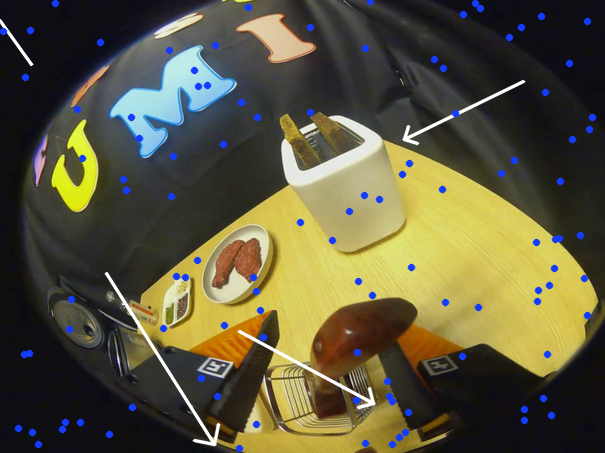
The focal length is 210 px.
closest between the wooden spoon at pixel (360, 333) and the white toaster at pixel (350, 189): the wooden spoon
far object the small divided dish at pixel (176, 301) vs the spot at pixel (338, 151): the small divided dish at pixel (176, 301)
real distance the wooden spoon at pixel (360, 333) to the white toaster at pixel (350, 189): 0.168 m
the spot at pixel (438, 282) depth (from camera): 0.190 m
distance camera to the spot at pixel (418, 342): 0.080 m
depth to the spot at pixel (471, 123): 0.355 m
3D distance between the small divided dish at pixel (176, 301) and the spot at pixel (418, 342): 0.562 m
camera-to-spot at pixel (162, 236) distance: 0.577 m
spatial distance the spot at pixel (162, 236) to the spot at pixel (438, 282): 0.759 m
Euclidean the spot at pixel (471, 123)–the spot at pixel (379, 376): 0.716 m
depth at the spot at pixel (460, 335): 0.133 m
